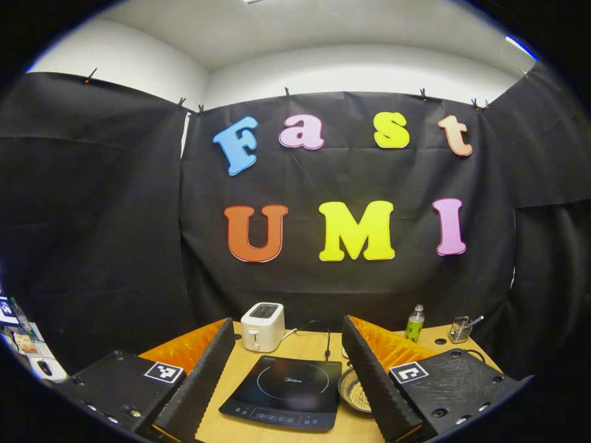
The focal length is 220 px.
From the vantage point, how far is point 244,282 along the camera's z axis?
0.941m

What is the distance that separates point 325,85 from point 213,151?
861 millimetres

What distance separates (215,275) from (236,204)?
0.400 metres

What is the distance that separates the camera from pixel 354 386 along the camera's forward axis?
1.336 feet

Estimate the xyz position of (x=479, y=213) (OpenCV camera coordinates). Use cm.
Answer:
(88.9, -5.6, 76.4)

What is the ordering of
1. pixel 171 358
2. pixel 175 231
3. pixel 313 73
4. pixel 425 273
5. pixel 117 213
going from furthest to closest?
pixel 313 73
pixel 175 231
pixel 425 273
pixel 117 213
pixel 171 358

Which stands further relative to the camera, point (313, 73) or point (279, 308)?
point (313, 73)

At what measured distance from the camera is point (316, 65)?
1.282 meters

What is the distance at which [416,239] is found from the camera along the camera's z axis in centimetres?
84.6

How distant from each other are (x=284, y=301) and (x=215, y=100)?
6.179ft

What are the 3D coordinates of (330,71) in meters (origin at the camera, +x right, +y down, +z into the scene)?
(0.261, -1.269, 1.218)

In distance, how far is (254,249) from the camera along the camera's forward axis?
0.963 meters

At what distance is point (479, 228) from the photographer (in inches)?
29.79

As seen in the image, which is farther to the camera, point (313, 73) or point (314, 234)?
point (313, 73)

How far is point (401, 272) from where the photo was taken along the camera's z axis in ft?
2.743

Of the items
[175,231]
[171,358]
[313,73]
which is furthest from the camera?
[313,73]

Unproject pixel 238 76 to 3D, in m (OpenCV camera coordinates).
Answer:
(-0.532, -1.550, 1.541)

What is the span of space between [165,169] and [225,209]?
40.3 centimetres

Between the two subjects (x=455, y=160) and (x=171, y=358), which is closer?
(x=171, y=358)

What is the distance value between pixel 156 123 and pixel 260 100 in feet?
1.957

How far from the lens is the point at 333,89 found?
1102mm

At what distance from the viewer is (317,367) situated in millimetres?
503

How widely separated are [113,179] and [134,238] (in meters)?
0.307
